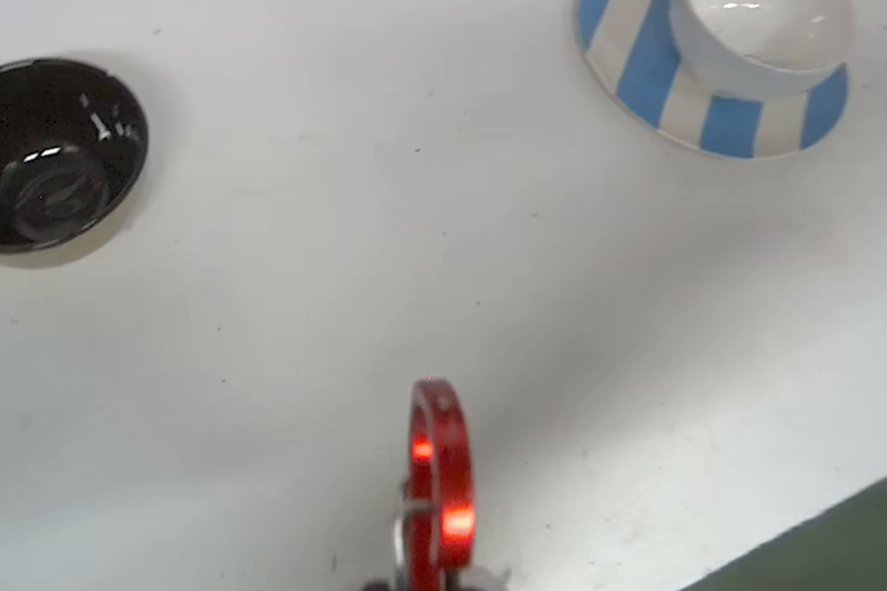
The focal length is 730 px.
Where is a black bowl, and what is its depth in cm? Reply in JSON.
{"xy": [26, 151], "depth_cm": 40.5}
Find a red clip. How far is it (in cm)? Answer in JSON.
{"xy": [437, 471], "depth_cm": 8.6}
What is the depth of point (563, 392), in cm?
40.1
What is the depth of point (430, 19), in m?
0.531
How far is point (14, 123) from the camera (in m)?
0.401
